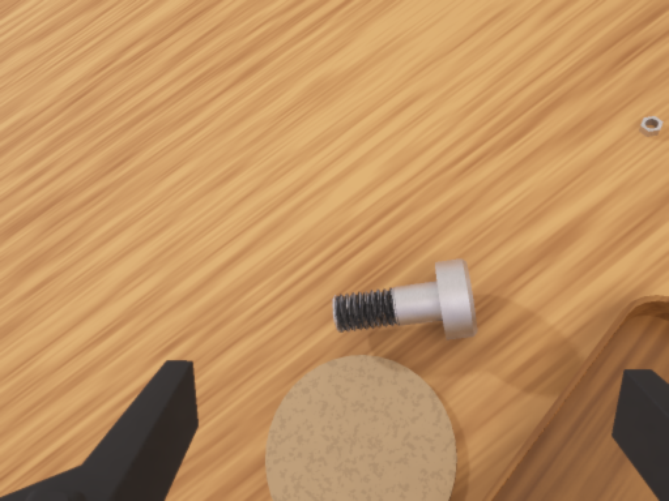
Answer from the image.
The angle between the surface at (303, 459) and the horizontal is 0°.
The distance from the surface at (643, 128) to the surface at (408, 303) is 7 inches.
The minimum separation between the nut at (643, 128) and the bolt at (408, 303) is 5 inches.
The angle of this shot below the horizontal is 59°.
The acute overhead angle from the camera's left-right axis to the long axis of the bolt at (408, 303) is 2°.
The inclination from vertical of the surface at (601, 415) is 90°.
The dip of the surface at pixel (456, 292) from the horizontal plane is 14°.
